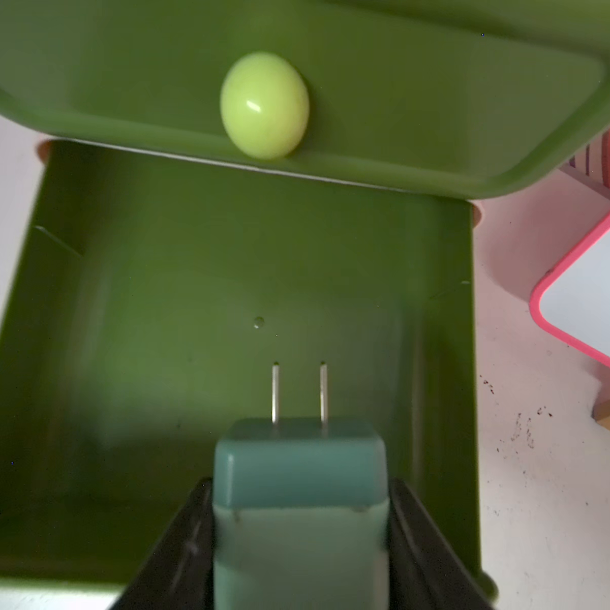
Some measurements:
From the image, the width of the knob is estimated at 2.4 cm.
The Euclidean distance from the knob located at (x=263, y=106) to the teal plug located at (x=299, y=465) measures 8.2 cm.
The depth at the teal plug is 7.3 cm.
